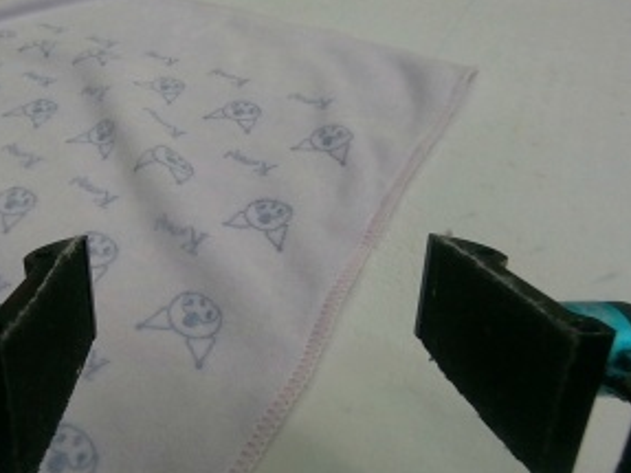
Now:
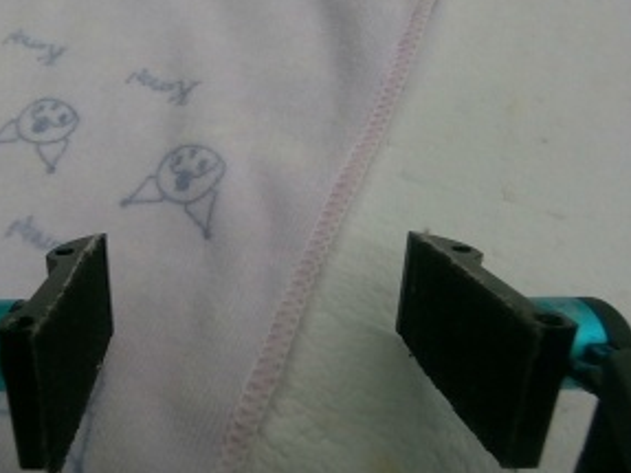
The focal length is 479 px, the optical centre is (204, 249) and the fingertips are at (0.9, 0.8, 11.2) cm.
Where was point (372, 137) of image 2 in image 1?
[434, 132]
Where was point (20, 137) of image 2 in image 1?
[225, 115]
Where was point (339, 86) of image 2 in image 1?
[415, 108]
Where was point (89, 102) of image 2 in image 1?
[266, 104]
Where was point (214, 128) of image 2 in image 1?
[345, 119]
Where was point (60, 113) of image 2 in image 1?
[249, 107]
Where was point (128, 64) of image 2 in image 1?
[288, 90]
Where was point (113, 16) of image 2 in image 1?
[276, 67]
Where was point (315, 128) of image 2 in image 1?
[401, 125]
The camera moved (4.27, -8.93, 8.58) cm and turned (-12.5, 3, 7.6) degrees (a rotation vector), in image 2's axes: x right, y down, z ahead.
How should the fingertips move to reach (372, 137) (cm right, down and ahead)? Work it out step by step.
Same point in image 1: (434, 132)
Lens distortion: small
With the camera's turn undone = (434, 132) rotated by (12.5, -3, -7.6) degrees = (397, -13)
Disparity in y = -13 − 137 = -150 px
Pixels from centre = -13 − 249 = -262 px
Depth = (focal length × move down − pixels from centre × move ahead) / disparity = (479 × (-8.93) − (-262) × 8.58) / (-150) = (-4277.47 − (-2247.96)) / (-150) = -2029.51 / (-150) = 13.5 cm
Right of the camera = (x − centre x) × depth / focal length = (372 − 204) × 13.5 / 479 = 4.7 cm
Down from the camera = (y − centre y) × depth / focal length = (137 − 249) × 13.5 / 479 = -3.2 cm
From the fingertips = (right, down, depth) − fingertips = (4.7, -3.2, 13.5) − (0.9, 0.8, 11.2) = (3.8, -4.0, 2.3) cm
Is that point where the fingertips would close? no
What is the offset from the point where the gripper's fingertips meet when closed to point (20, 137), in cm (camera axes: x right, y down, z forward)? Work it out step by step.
Same point in image 1: (225, 115)
Lens distortion: small
With the camera's turn undone = (225, 115) rotated by (12.5, -3, -7.6) degrees = (174, -7)
Disparity in x = 174 − 20 = 154 px
Pixels from centre = 174 − 204 = -30 px
Depth = (focal length × move right − pixels from centre × move ahead) / disparity = (479 × 4.27 − (-30) × 8.58) / 154 = (2045.33 − (-257.4)) / 154 = 2302.73 / 154 = 15.0 cm
Right of the camera = (x − centre x) × depth / focal length = (20 − 204) × 15.0 / 479 = -5.8 cm
Down from the camera = (y − centre y) × depth / focal length = (137 − 249) × 15.0 / 479 = -3.5 cm
From the fingertips = (right, down, depth) − fingertips = (-5.8, -3.5, 15.0) − (0.9, 0.8, 11.2) = (-6.7, -4.3, 3.8) cm
Is that point where the fingertips would close? no
